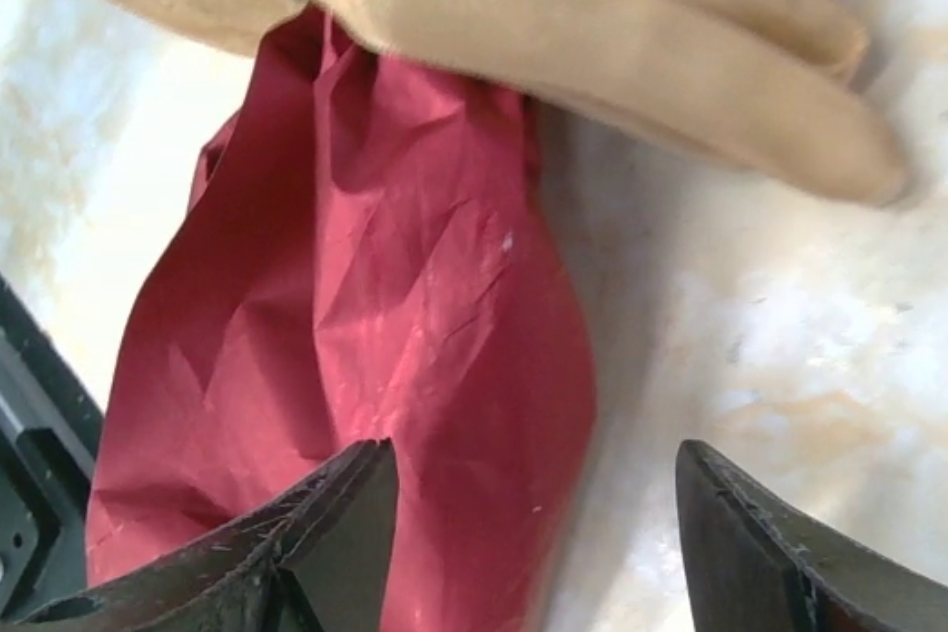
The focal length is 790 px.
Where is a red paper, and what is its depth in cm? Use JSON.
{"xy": [355, 311], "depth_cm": 16.1}
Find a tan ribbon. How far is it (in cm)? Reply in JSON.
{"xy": [665, 33], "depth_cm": 15.4}
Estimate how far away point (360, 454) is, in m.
0.130
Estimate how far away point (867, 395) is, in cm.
18.2
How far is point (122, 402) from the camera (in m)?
0.198
